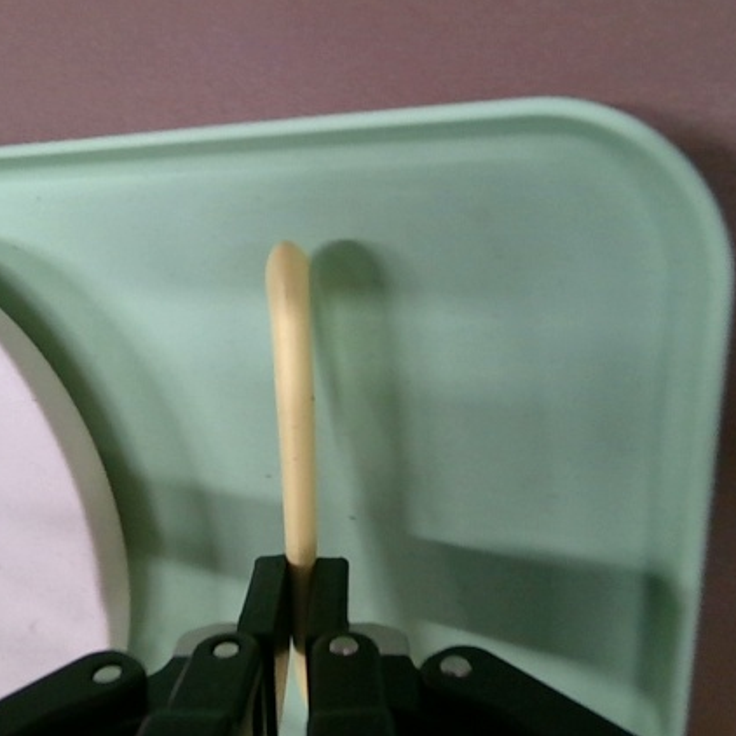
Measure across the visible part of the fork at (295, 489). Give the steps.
Actual size ≈ 10.2 cm
Edges: (286, 243), (303, 694)
Size in pixels = sqrt((303 - 286)^2 + (694 - 243)^2) = 451 px
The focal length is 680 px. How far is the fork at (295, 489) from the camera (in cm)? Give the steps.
Distance from the camera = focal length * actual size / size in pixels = 680 * 10.2 / 451 = 15.4 cm
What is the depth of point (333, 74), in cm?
15.1
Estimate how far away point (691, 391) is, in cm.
12.4
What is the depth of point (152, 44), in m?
0.173
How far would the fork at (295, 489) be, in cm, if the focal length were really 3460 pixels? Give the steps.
Distance from the camera = focal length * actual size / size in pixels = 3460 * 10.2 / 451 = 78.3 cm
